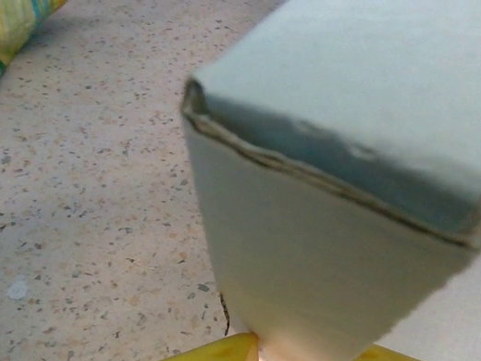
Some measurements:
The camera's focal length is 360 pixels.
Query: After turning this image 90 degrees to the left, is the paper box seen at column 343, row 231 in the bottom or top half?
Result: Top
Query: Suppose you trimmed away the left half of the picture. Would most of the snack bag seen at column 12, row 23 remain?
Result: No
